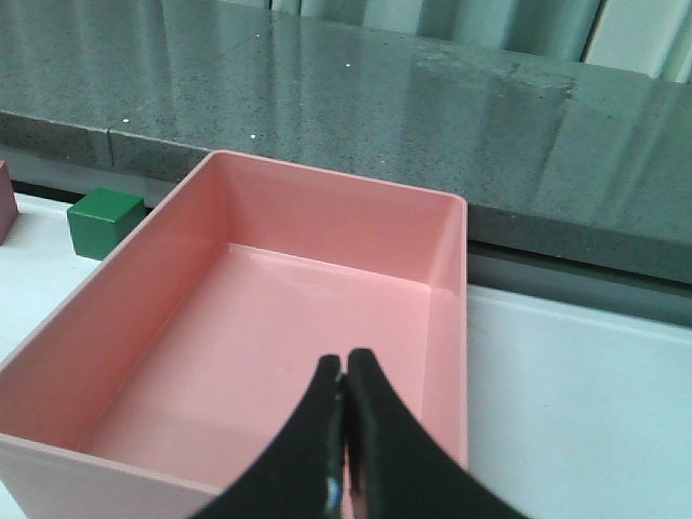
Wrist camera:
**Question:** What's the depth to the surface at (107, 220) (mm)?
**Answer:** 482

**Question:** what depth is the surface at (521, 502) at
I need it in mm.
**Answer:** 361

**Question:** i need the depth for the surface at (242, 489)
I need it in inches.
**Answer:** 2.6

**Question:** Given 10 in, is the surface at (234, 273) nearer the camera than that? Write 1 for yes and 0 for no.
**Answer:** 0

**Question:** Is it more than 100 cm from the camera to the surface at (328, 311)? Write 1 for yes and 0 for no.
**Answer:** 0

